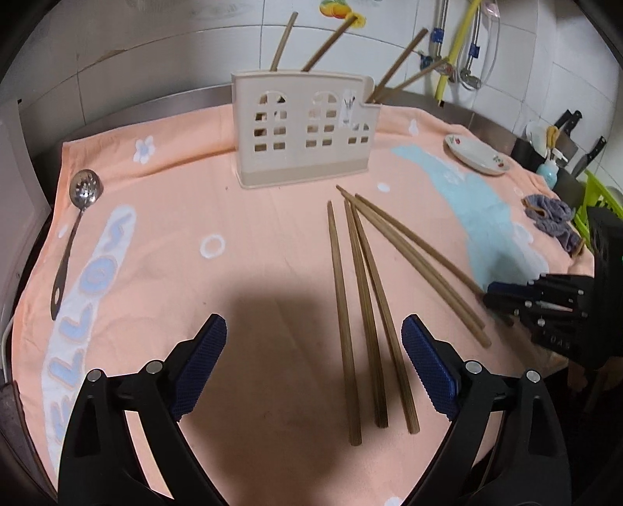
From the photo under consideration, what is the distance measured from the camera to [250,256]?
21.0 centimetres

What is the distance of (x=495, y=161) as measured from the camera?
46.0 centimetres

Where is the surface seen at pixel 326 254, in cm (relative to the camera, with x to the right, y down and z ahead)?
(1.1, 0.2, 22.1)

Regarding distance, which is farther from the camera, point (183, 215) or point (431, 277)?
point (183, 215)

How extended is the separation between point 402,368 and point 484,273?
0.162 m

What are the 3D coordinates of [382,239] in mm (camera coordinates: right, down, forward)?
(71, -14, 243)

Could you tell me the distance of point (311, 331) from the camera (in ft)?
0.550

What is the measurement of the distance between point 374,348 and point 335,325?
33 millimetres

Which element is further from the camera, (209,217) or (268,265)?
(209,217)

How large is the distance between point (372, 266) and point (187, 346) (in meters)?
0.170

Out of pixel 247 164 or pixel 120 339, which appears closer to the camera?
pixel 120 339

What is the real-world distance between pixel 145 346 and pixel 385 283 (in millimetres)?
206

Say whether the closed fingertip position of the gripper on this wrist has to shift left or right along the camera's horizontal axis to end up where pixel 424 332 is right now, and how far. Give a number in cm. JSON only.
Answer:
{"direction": "right", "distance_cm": 4.7}

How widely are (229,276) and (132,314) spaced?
95 millimetres

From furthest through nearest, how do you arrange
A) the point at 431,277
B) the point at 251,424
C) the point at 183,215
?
1. the point at 183,215
2. the point at 431,277
3. the point at 251,424

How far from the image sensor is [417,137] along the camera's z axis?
0.499 meters

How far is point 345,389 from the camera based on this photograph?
0.139 meters

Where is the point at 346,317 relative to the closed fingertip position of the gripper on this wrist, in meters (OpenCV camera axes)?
(0.025, 0.015, 0.048)

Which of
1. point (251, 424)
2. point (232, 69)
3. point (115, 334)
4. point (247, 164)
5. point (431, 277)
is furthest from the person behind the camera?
point (232, 69)

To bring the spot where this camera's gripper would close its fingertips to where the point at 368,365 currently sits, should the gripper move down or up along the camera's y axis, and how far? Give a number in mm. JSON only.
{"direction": "down", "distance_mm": 45}

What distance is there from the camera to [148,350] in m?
0.138

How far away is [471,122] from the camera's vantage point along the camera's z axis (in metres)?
0.547

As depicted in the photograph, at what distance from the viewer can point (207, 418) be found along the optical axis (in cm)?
11.4

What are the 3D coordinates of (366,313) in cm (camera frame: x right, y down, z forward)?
(4.1, 4.8, 18.0)

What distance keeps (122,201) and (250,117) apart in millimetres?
221

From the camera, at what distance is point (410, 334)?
0.098 m

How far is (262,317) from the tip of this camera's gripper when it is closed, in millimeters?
58
